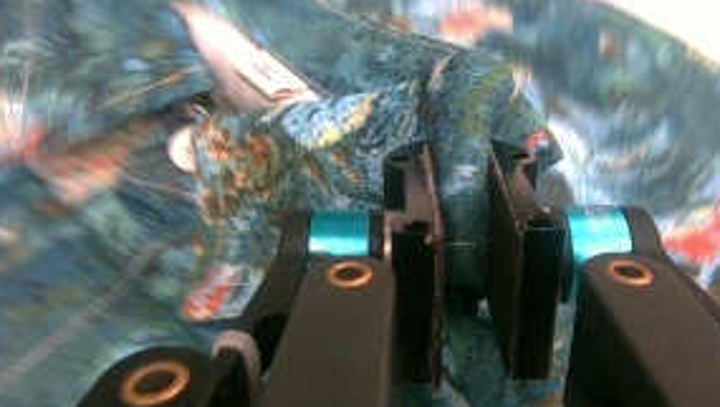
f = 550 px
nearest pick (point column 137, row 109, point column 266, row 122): Point column 266, row 122
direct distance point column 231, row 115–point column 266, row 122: 0.011 metres
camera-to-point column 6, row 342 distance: 0.126 metres
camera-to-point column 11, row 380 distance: 0.122 metres
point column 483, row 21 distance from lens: 0.184 metres
